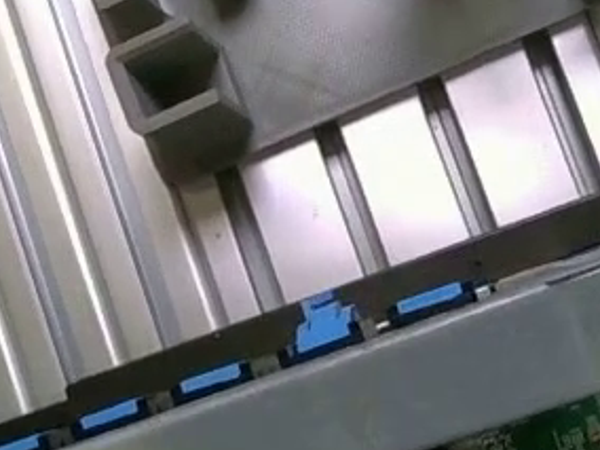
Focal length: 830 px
The spot at pixel (512, 5): more than 70 cm from the lens or not? Format: JSON Answer: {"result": false}
The spot at pixel (260, 127): more than 40 cm from the lens or not? Format: JSON Answer: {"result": false}
The spot at pixel (571, 415): more than 11 cm from the lens or not? Format: JSON Answer: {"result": true}
The spot at pixel (216, 315): more than 10 cm from the lens or not? Format: JSON Answer: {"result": true}
